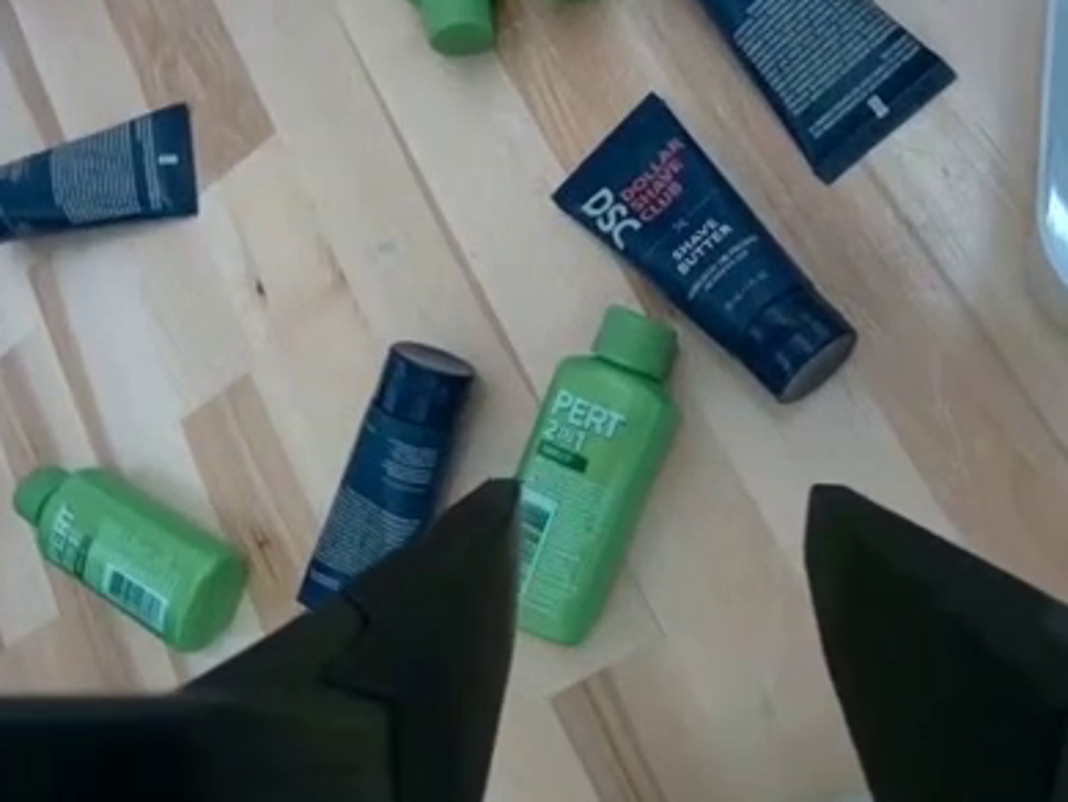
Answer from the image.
Prompt: I'm wondering whether the green bottle @ <586, 479> is less wide than 3 inches. Answer yes or no.
Response: yes

Prompt: Depth estimate for the green bottle @ <586, 479>, please. Reply in plain English.
Response: From the viewpoint of this photo, the green bottle @ <586, 479> is 10.1 inches away.

Prompt: Can you estimate how far the navy tube @ <704, 284> is from the green bottle @ <586, 479>? Reply in plain English.
Response: From the green bottle @ <586, 479> to the navy tube @ <704, 284> it is 2.5 inches.

Prompt: How far does the green bottle @ <586, 479> extend at its longest? Reply in plain English.
Response: Lengthwise, the green bottle @ <586, 479> comes in at around 3.8 inches.

